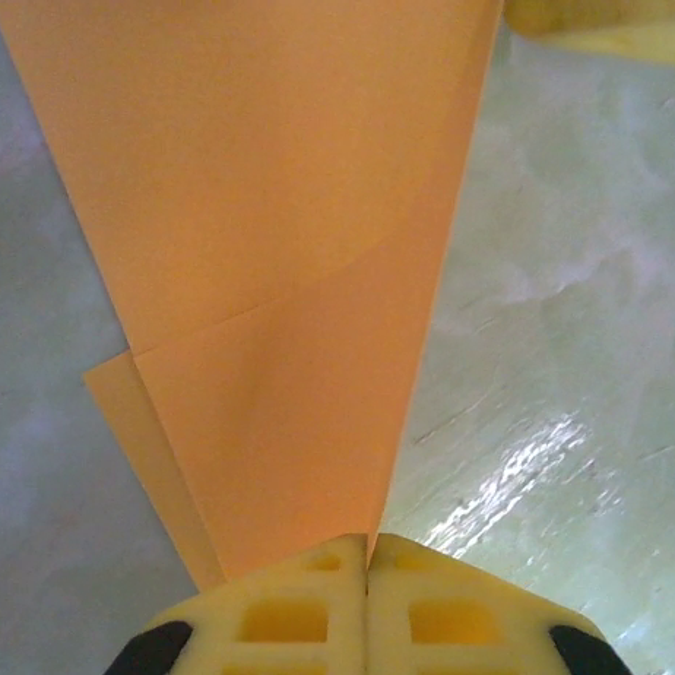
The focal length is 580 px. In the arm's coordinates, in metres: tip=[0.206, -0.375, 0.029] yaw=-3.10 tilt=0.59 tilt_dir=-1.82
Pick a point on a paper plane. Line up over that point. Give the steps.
Paper plane: pixel (275, 263)
Spot straight below the gripper: (353, 510)
Offset right in the image: about -0.016 m
Offset up in the image: about 0.046 m
Image right, in the arm's axes = (cos(yaw), sin(yaw)) = (cos(-3.10), sin(-3.10)) = (-0.999, -0.042)
Image up, in the arm's axes = (-sin(yaw), cos(yaw)) = (0.042, -0.999)
Move = offset right * image right + offset up * image up = -0.016 * (-0.999, -0.042) + 0.046 * (0.042, -0.999) = (0.018, -0.045) m
New position = tip + move = (0.206, -0.375) + (0.018, -0.045) = (0.224, -0.420) m
Distance to move = sqrt(0.018^2 + (-0.045)^2) = 0.048 m
Lined up already (within 0.02 m)? 0.048 >= 0.02, so no
